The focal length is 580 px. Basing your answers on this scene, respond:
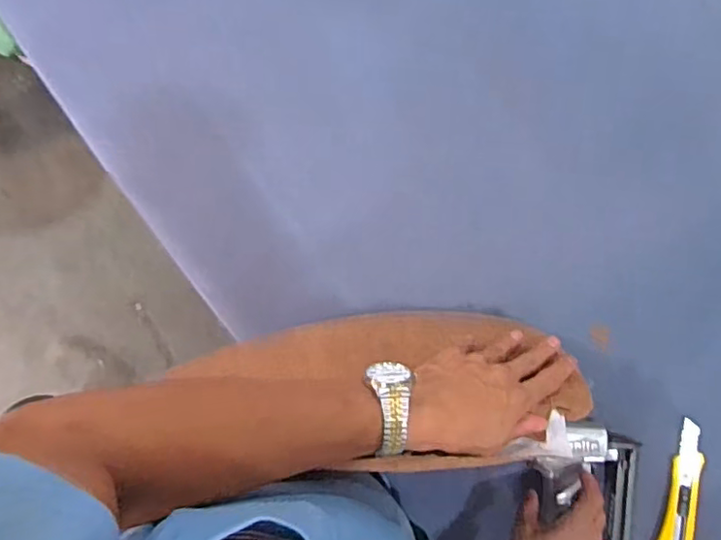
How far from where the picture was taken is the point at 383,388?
0.411 meters

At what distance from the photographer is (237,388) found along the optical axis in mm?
367

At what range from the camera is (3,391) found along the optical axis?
5.136 ft

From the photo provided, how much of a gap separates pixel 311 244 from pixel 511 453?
33.4 cm

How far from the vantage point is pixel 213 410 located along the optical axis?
357 millimetres

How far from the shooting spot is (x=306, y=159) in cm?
69.8

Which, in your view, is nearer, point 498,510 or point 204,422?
point 204,422

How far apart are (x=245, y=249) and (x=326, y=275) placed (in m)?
0.093

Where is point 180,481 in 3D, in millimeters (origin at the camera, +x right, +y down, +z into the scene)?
(-95, 116, 349)

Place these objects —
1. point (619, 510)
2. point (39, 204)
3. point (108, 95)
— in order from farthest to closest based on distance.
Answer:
point (39, 204)
point (108, 95)
point (619, 510)

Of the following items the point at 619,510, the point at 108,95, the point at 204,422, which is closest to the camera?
the point at 204,422

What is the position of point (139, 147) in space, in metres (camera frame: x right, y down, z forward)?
(-0.240, -0.139, 0.708)

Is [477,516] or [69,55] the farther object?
[69,55]

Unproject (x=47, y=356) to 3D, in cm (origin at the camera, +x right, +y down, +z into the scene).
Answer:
(-70.5, 19.7, 151.9)

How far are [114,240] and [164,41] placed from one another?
2.675ft

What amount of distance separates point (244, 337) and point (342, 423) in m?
0.323

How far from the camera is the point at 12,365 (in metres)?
1.547

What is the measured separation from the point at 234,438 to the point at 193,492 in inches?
1.34

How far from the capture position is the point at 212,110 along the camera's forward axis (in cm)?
70.9

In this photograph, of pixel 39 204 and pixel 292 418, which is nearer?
pixel 292 418

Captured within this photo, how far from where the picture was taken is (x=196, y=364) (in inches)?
25.01

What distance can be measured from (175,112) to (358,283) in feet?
0.943

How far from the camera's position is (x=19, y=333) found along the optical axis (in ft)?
5.068
